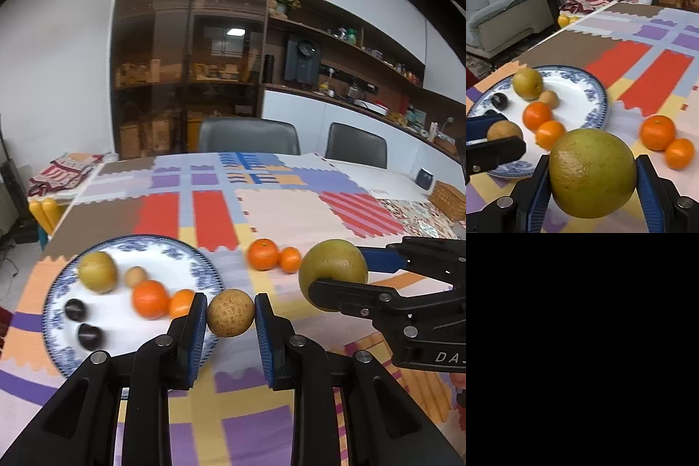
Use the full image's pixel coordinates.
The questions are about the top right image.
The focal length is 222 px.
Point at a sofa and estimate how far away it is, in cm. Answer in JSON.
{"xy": [490, 12], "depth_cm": 156.6}
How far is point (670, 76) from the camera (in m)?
0.340
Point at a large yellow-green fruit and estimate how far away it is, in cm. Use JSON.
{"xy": [593, 174], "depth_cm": 9.4}
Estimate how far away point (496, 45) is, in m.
1.790
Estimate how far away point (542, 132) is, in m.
0.245
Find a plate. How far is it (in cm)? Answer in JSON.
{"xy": [580, 87], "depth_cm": 33.4}
